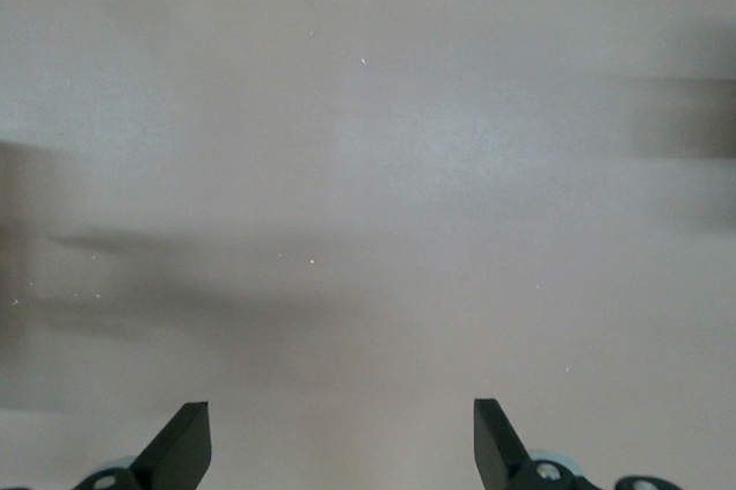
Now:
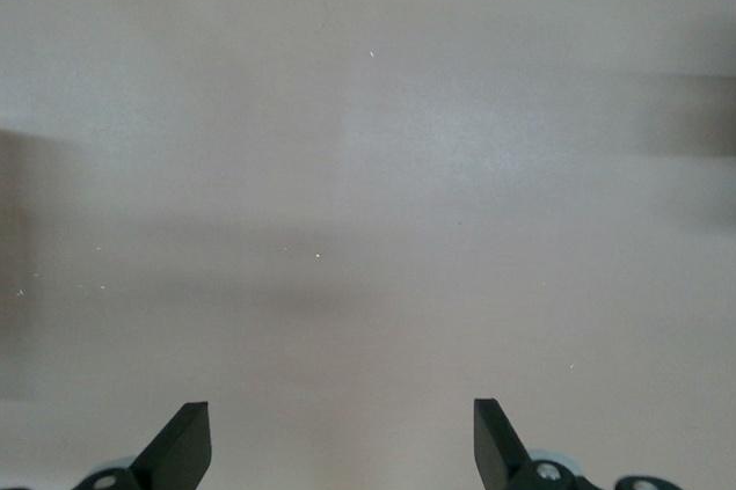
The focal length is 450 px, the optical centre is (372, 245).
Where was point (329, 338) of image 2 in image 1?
[325, 344]
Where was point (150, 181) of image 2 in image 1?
[144, 189]
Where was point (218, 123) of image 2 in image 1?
[211, 131]
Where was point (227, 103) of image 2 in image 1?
[220, 111]
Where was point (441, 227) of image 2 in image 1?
[434, 232]
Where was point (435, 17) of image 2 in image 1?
[425, 23]
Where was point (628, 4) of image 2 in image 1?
[618, 8]
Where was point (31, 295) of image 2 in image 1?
[27, 305]
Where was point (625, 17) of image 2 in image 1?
[614, 21]
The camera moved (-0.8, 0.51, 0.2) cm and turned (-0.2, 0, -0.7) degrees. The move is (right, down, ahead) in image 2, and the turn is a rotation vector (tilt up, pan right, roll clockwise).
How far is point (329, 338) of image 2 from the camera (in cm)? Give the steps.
In image 1: (325, 344)
Lens distortion: small
Without the rotation = (325, 344) rotated by (0.2, 0, 0.7) degrees = (324, 342)
Shift in x = 324 - 329 = -5 px, too small to triangulate
Estimated depth ~ 64.1 cm
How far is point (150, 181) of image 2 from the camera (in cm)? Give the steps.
In image 1: (144, 189)
Lens distortion: small
Without the rotation = (144, 189) rotated by (0.2, 0, 0.7) degrees = (145, 185)
Shift in x = 145 - 150 = -5 px, too small to triangulate
Estimated depth ~ 61.4 cm
